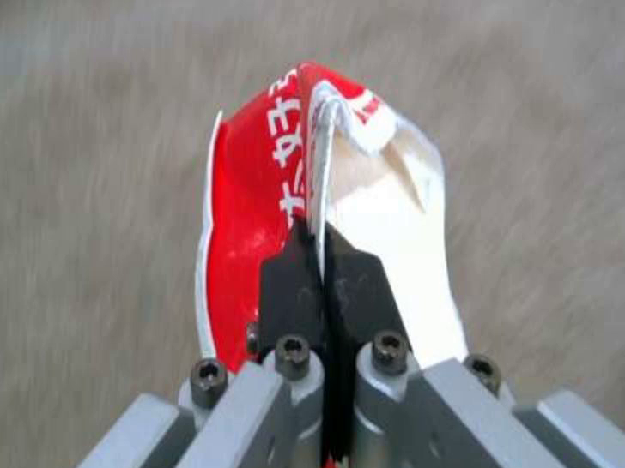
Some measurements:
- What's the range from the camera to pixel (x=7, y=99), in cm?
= 35.8
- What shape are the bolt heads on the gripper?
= The bolt heads are round, with a socket in the middle.
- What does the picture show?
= A gripper with black fingertips holds a crumpled red and white packet above a blurry greyish-brown surface.
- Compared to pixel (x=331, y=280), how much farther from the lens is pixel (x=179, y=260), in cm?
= 19.8
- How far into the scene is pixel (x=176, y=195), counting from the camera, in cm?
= 34.0
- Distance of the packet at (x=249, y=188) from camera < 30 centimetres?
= Yes
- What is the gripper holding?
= A red and white packet
